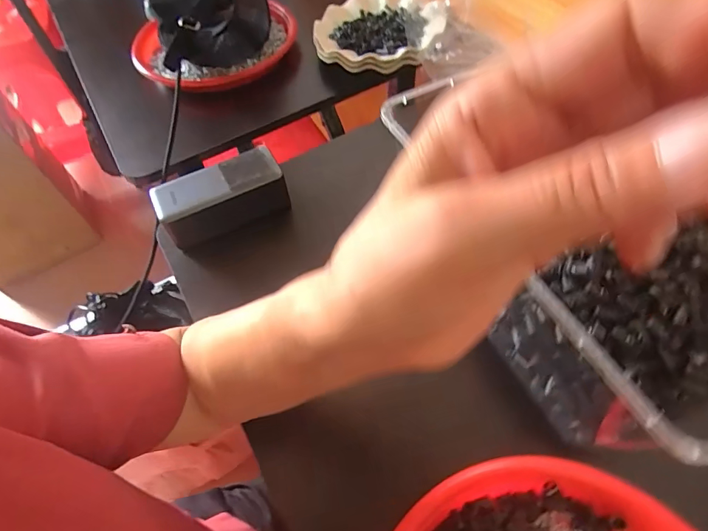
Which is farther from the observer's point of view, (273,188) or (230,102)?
(230,102)

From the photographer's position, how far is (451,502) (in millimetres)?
294

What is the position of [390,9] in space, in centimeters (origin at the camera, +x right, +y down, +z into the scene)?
(5.5, -38.8, 64.6)

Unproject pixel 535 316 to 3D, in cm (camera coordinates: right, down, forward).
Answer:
(13.8, 3.8, 32.4)

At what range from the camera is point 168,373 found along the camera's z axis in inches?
10.80

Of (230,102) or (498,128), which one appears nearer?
(498,128)

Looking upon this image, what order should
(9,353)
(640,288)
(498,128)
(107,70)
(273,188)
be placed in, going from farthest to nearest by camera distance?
(107,70) > (273,188) > (640,288) > (9,353) > (498,128)

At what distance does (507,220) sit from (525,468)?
26.4 centimetres

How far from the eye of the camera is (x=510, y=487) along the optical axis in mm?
303

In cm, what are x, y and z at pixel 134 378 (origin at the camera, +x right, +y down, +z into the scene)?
(-13.2, 6.8, 25.8)

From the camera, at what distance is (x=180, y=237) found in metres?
0.436

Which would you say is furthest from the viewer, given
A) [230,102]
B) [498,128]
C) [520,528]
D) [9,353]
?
[230,102]

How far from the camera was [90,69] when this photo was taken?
3.343ft

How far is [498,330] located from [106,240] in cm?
165.0

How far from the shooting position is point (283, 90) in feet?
2.079

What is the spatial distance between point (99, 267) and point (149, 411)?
160.3cm

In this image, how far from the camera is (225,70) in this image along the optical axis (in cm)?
59.1

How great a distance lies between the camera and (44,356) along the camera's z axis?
0.226 meters

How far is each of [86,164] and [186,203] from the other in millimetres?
1407

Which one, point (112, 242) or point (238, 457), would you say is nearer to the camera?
point (238, 457)

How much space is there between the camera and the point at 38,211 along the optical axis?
126.3 centimetres

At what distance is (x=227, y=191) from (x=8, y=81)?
1625 mm

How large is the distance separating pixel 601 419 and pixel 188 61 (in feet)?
2.055
